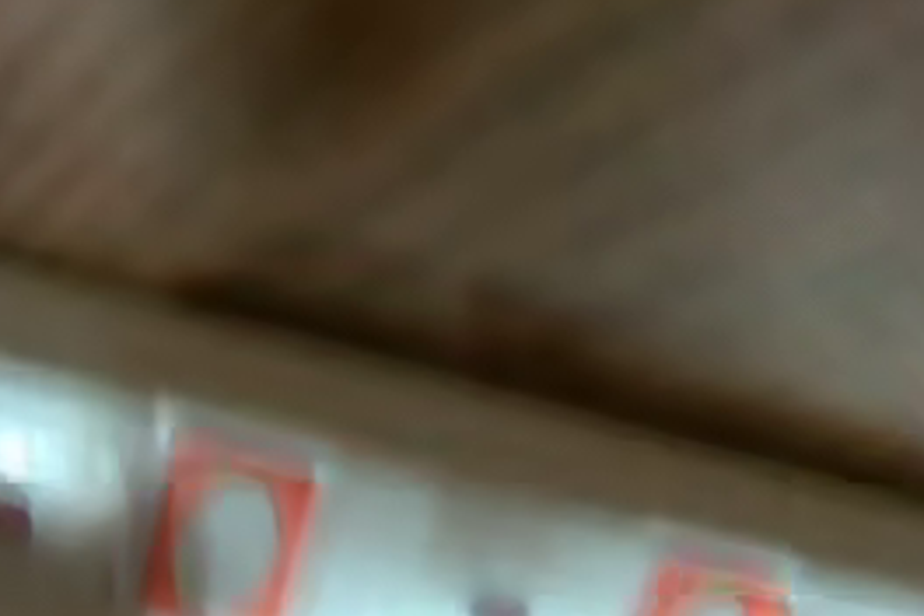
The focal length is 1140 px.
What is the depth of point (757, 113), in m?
0.111
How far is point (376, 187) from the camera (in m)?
0.117
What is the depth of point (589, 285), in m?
0.124
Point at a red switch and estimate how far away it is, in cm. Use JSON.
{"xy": [239, 495], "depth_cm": 11.7}
